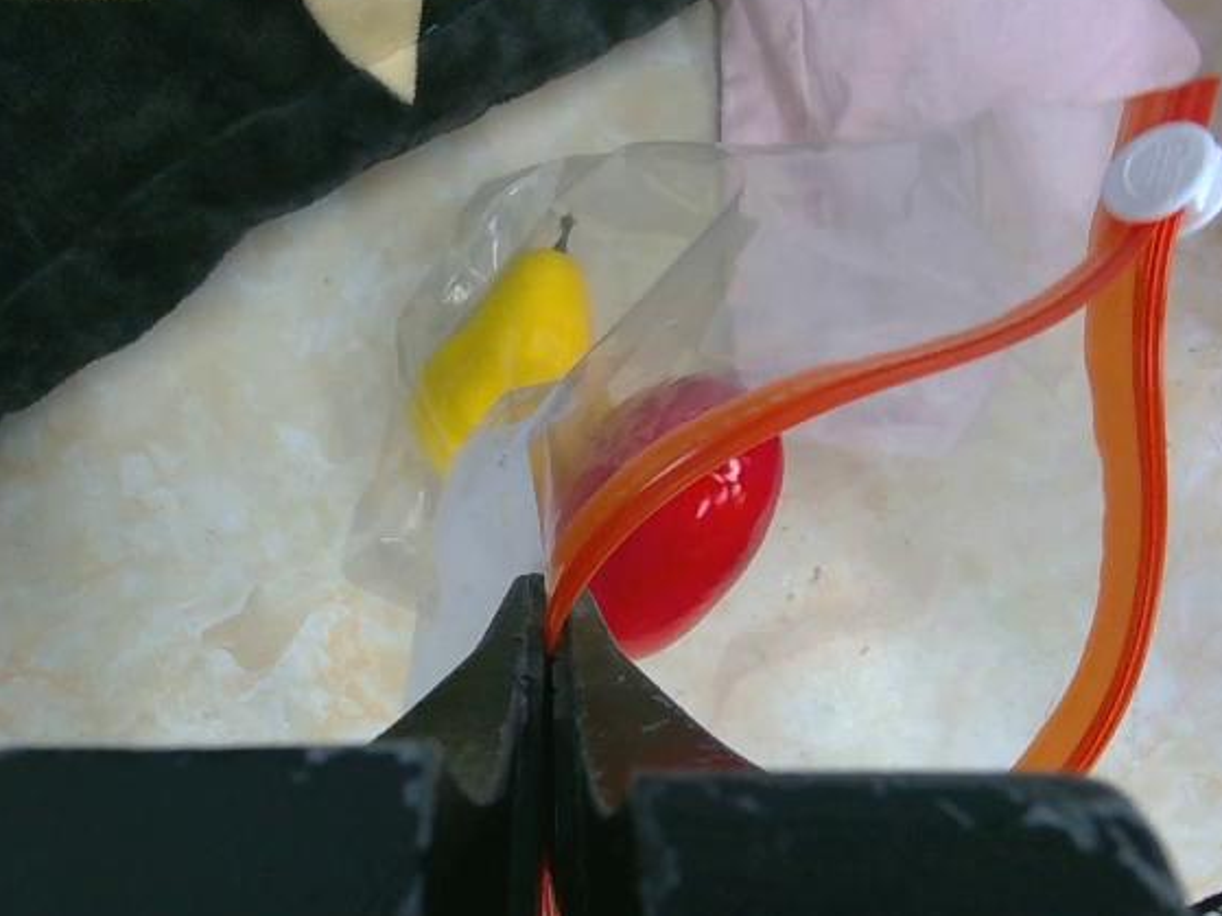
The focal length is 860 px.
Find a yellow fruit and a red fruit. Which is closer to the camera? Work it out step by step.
Yellow fruit: at (525, 337), depth ~ 29.2 cm
Red fruit: at (676, 567), depth ~ 23.2 cm
Comparison: 23.2 < 29.2
Closer: red fruit
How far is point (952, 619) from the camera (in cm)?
35.7
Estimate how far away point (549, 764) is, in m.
0.10
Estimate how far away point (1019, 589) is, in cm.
36.0
